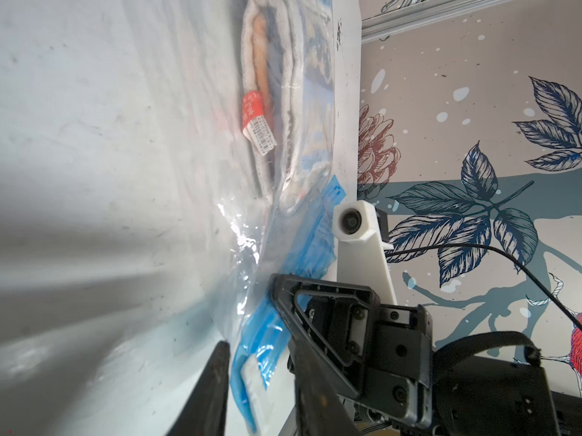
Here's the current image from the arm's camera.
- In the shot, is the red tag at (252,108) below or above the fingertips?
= above
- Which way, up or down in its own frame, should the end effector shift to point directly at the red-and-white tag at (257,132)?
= up
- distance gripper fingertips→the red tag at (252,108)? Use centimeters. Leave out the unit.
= 12.0
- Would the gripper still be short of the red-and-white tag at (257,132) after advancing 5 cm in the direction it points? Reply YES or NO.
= YES
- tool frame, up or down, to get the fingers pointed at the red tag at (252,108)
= up
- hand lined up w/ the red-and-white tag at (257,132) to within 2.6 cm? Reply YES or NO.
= NO
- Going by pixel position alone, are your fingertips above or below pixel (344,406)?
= above
